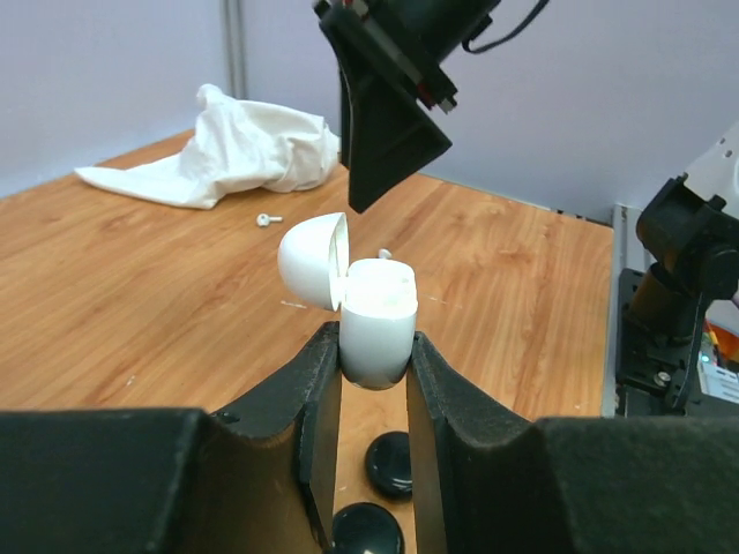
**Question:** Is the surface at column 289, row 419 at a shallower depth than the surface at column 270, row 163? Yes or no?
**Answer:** Yes.

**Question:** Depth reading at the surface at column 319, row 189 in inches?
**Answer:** The surface at column 319, row 189 lies at roughly 25.6 inches from the camera.

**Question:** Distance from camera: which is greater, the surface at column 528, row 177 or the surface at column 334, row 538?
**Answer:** Of the surface at column 528, row 177 and the surface at column 334, row 538, the one sitting further away is the surface at column 528, row 177.

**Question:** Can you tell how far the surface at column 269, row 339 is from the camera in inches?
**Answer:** The surface at column 269, row 339 lies at roughly 16.0 inches from the camera.

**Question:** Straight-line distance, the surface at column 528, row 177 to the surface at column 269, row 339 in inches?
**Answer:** The surface at column 269, row 339 lies at a distance from the surface at column 528, row 177 of about 21.6 inches.

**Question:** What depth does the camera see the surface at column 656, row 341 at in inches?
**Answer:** Along the camera's viewing axis, the surface at column 656, row 341 is 17.3 inches out.

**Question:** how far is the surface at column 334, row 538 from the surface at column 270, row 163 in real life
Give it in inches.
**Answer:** The surface at column 270, row 163 and the surface at column 334, row 538 sit about 18.5 inches from each other.

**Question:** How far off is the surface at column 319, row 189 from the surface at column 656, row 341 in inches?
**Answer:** The 3D distance between the surface at column 656, row 341 and the surface at column 319, row 189 comes to 18.0 inches.

